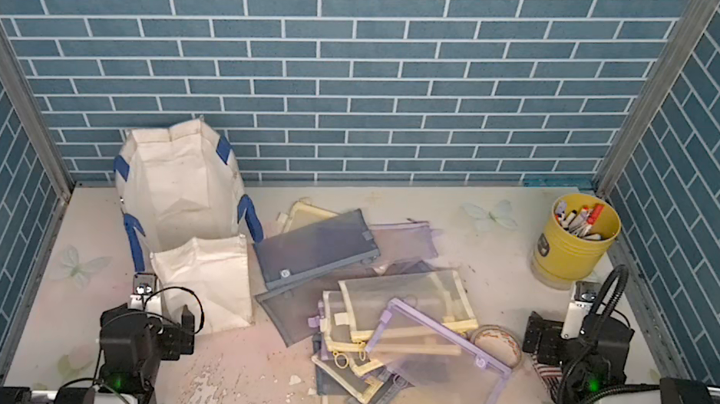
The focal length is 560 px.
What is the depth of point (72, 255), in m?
1.112
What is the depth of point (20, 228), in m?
1.099
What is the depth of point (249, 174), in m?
1.257
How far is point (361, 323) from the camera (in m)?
0.943
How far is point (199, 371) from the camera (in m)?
0.955
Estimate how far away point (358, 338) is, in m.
0.919
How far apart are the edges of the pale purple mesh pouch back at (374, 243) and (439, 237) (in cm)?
13.2
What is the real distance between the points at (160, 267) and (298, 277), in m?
0.305
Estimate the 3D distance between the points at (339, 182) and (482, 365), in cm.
52.8
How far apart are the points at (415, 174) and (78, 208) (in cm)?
74.1
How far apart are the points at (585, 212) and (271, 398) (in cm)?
64.8
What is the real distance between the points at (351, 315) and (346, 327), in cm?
2.3
